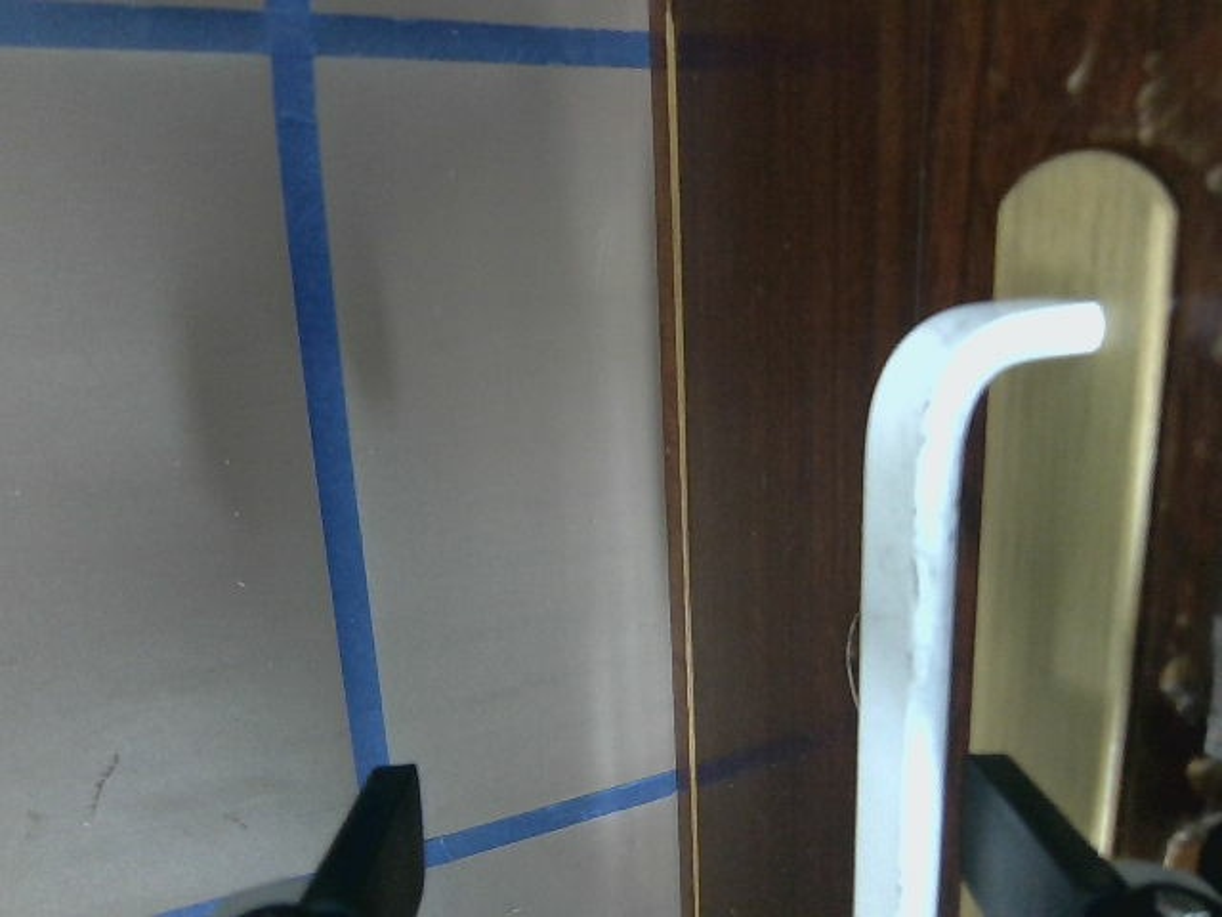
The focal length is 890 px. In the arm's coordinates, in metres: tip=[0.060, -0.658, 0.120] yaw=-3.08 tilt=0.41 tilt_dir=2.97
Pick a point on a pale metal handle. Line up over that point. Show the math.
Pale metal handle: pixel (917, 631)
Spot straight below the gripper: (504, 578)
Error right in the image ≈ 0.022 m
Error up in the image ≈ 0.037 m (as if seen from straight overhead; perspective puts the point's pixel below the landing spot)
Image right, in the arm's axes = (cos(yaw), sin(yaw)) = (cos(-3.08), sin(-3.08)) = (-0.998, -0.062)
Image up, in the arm's axes = (-sin(yaw), cos(yaw)) = (0.062, -0.998)
Move = error right · image right + error up · image up = 0.022 · (-0.998, -0.062) + 0.037 · (0.062, -0.998) = (-0.020, -0.038) m
New position = tip + move = (0.060, -0.658) + (-0.020, -0.038) = (0.040, -0.696) m
Length of the move = √((-0.020)² + (-0.038)²) = 0.043 m
Lined up already (within 0.02 m)? 0.043 ≥ 0.02, so no
